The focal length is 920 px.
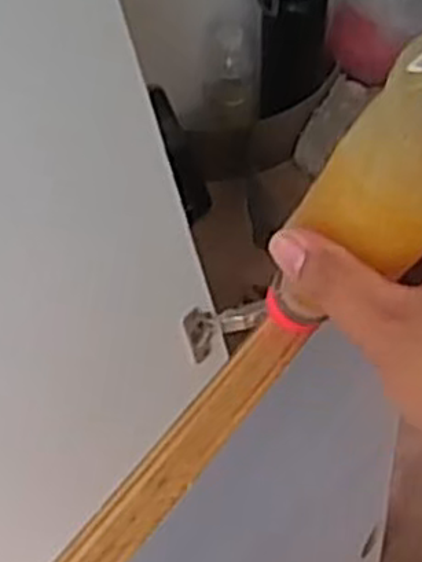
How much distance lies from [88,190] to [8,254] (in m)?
0.074

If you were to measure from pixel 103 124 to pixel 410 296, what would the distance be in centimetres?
39.5

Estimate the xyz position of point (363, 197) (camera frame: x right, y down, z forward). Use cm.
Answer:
(5.6, -3.1, 33.6)

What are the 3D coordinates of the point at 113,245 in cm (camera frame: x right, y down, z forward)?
(-7.3, -2.7, 69.4)

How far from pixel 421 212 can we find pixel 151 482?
157 mm

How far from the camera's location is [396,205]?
1.078ft

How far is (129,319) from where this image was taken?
0.708 metres

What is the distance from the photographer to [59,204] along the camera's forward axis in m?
0.677

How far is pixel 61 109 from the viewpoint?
0.663 metres

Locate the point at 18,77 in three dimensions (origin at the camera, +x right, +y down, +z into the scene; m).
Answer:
(-0.133, -0.142, 0.646)

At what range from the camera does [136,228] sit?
0.706 metres

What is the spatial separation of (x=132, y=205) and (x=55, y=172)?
6.3 cm

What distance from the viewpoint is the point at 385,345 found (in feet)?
1.090

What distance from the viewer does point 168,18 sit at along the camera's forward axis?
1028mm

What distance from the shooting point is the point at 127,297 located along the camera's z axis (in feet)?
2.310

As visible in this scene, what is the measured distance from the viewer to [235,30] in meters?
1.061
